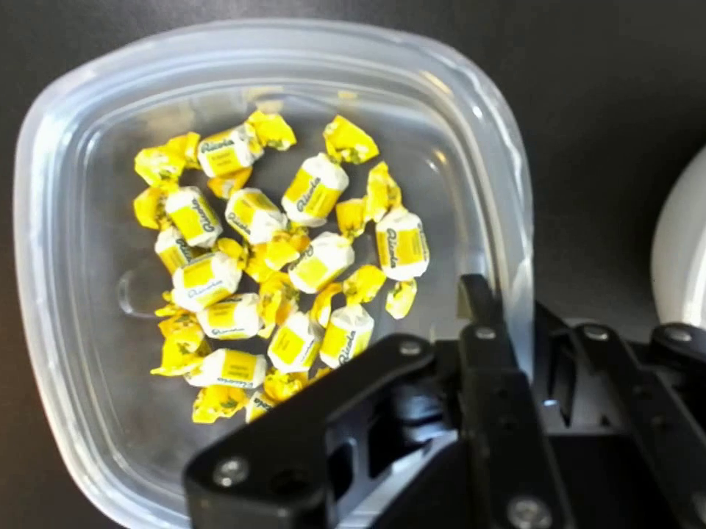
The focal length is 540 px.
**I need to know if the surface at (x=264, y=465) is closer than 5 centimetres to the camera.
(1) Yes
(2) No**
2

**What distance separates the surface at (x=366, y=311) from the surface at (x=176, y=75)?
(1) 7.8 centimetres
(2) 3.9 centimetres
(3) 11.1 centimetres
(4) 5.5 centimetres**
3

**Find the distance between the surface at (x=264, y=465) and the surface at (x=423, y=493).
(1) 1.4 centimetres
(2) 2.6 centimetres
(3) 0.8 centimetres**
2

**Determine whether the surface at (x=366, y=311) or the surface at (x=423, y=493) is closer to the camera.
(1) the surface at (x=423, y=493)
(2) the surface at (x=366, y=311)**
1

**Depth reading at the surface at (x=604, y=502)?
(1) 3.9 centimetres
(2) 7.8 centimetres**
2

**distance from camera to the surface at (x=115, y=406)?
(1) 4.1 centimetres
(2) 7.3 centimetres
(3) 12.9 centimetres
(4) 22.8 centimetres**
4

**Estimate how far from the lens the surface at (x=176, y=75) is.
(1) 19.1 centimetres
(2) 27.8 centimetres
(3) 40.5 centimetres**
1

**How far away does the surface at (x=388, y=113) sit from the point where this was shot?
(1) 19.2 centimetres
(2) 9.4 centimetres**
1

